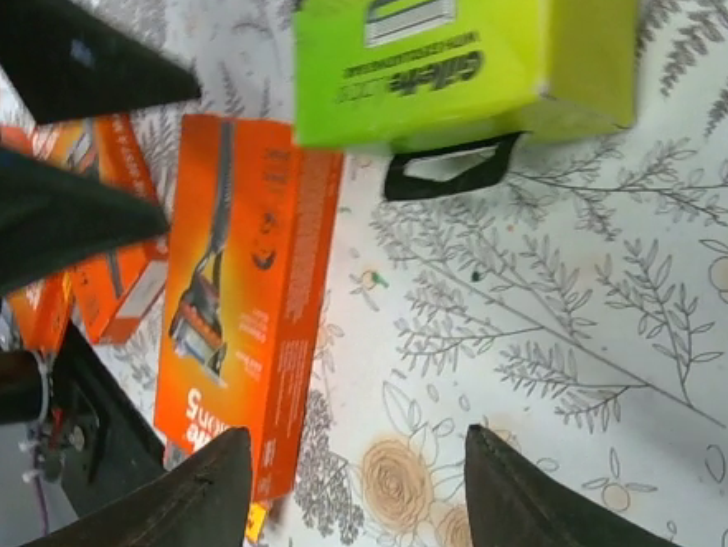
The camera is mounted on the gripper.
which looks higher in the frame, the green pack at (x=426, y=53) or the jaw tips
The green pack at (x=426, y=53) is higher in the frame.

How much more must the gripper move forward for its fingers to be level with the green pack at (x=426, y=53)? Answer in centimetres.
Roughly 10.5 centimetres.

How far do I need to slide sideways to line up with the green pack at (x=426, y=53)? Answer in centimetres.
Around 1.9 centimetres to the right.

